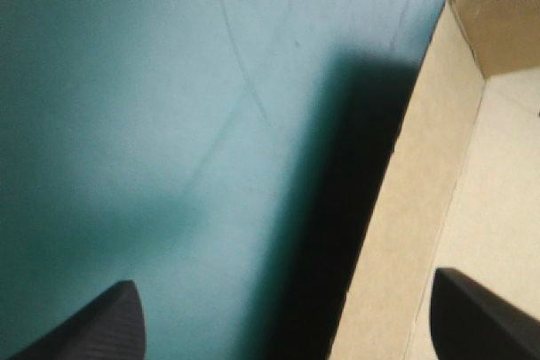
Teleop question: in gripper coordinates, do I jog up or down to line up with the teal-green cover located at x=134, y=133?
Move up.

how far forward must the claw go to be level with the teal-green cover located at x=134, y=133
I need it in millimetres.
87 mm ahead.

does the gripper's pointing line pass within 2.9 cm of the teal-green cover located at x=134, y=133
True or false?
False.

